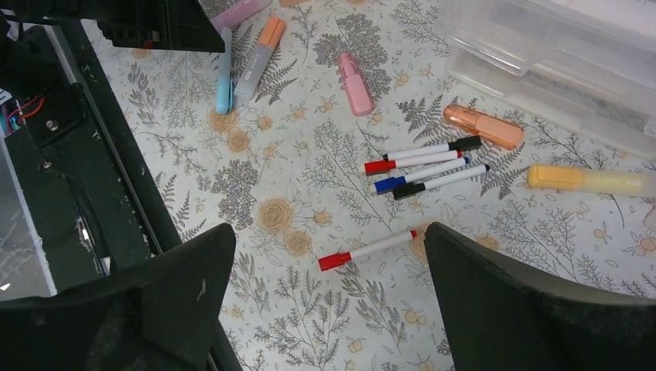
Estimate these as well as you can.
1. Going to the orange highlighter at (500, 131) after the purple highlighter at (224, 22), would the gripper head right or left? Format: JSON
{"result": "right"}
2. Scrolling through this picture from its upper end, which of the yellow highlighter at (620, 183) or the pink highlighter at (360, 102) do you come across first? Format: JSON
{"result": "the pink highlighter"}
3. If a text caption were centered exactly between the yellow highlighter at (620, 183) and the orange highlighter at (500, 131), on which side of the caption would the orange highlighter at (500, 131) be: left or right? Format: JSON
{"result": "left"}
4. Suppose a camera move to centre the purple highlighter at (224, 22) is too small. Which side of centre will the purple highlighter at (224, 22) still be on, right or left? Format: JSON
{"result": "left"}
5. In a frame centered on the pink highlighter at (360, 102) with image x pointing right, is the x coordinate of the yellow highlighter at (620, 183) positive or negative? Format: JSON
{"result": "positive"}
